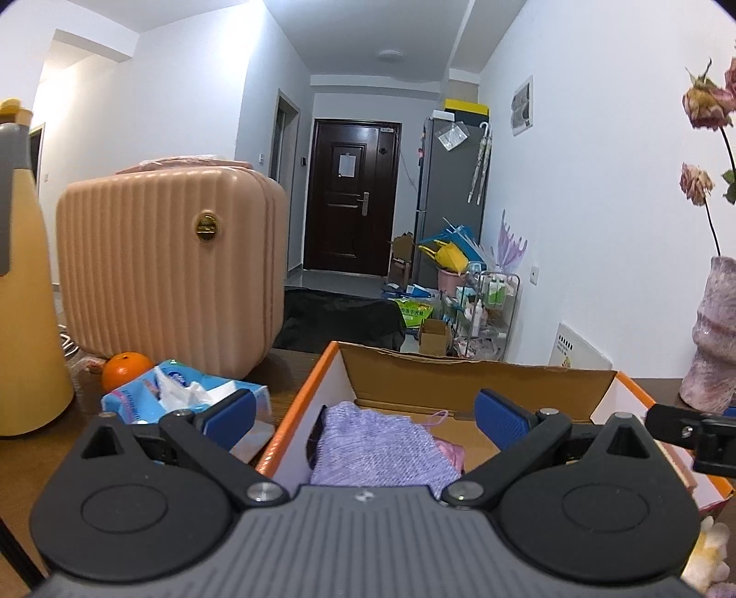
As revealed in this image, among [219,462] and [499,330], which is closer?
[219,462]

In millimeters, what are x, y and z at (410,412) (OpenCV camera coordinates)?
(47, 112, 352)

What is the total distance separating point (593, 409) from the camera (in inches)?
12.91

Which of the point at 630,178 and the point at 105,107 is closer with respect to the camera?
the point at 630,178

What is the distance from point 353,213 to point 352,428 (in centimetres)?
452.9

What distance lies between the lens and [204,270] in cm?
30.8

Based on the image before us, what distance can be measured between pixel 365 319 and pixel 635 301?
894mm

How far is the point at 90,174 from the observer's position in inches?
91.10

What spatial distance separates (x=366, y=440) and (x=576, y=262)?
4.450 ft

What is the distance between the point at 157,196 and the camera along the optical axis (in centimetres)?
28.7

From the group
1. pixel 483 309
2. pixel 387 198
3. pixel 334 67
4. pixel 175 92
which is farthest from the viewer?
pixel 387 198

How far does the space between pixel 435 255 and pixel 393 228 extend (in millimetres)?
2077

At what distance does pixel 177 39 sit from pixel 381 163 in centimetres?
303.3

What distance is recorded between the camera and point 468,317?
6.615 feet

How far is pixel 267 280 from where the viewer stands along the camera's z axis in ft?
1.195

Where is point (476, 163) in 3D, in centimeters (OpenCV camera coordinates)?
(92.8, -120.5, 262.2)

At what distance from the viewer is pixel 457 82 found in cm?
296.5

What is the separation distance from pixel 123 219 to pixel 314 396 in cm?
27.7

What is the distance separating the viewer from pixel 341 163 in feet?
14.322

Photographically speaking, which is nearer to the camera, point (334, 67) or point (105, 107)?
point (105, 107)

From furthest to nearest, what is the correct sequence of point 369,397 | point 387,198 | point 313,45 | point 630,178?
1. point 387,198
2. point 313,45
3. point 630,178
4. point 369,397

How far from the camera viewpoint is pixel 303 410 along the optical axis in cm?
22.9

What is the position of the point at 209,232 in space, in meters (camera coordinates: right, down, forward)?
(-0.149, -0.071, 0.297)
